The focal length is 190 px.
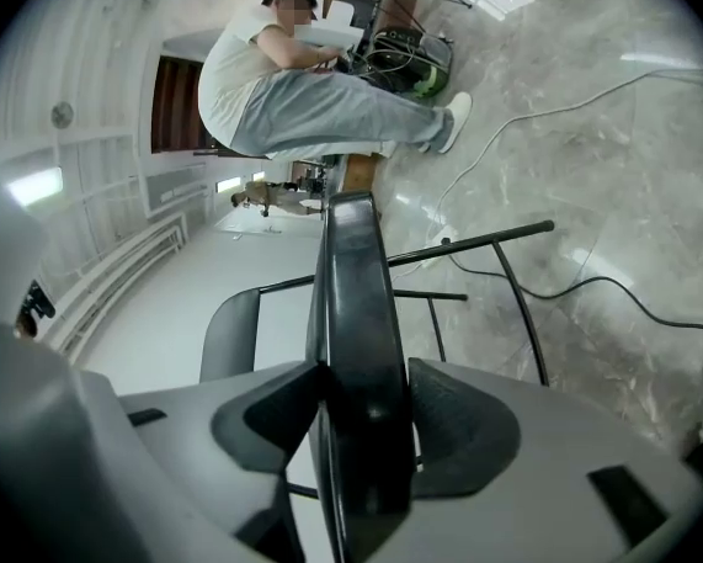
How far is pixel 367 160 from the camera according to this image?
1589 millimetres

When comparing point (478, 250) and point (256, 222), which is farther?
point (256, 222)

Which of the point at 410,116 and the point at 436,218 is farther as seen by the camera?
the point at 436,218

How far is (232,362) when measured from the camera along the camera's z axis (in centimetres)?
32.7

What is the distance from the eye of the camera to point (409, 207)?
1.026 m

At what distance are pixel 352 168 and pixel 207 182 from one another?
2.960 metres

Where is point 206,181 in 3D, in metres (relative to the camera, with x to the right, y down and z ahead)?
(-2.669, -1.781, 2.650)

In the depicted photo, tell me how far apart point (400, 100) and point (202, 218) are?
3.770 metres

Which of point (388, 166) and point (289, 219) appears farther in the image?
point (289, 219)

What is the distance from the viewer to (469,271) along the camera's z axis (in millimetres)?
587

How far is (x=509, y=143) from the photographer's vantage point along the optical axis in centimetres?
38.1

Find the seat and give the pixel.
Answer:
[353,318]

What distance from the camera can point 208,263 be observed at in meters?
2.109

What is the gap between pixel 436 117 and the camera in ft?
1.752

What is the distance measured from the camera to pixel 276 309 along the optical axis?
1741 mm

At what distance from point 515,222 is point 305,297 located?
186.0 cm

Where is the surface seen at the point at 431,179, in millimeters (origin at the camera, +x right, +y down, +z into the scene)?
(394, -504, 800)

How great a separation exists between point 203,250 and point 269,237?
3.466 ft
